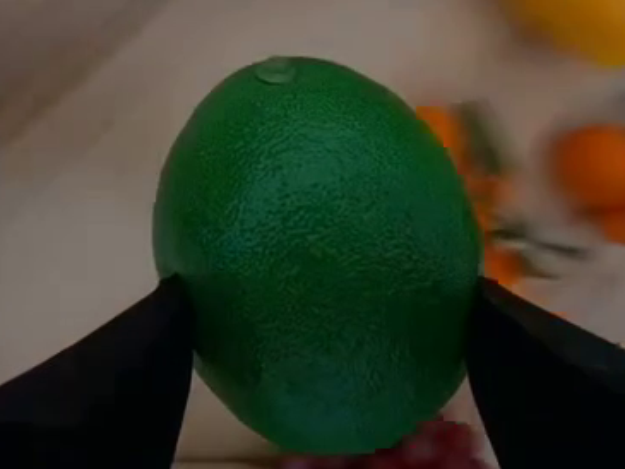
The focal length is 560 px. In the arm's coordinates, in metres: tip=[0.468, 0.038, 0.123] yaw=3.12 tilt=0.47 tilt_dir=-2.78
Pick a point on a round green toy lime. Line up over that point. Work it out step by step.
Round green toy lime: pixel (314, 250)
Where the gripper would land: (334, 310)
Error right in the picture ≈ -0.012 m
Error up in the picture ≈ 0.017 m
Picture right, in the arm's axes = (cos(yaw), sin(yaw)) = (cos(3.12), sin(3.12)) = (-1.000, 0.022)
Picture up, in the arm's axes = (-sin(yaw), cos(yaw)) = (-0.022, -1.000)
Move = error right · picture right + error up · picture up = -0.012 · (-1.000, 0.022) + 0.017 · (-0.022, -1.000) = (0.012, -0.017) m
New position = tip + move = (0.468, 0.038) + (0.012, -0.017) = (0.480, 0.021) m
Length of the move = √(0.012² + (-0.017)²) = 0.021 m
Already lined up (within 0.02 m)? 0.021 ≥ 0.02, so no
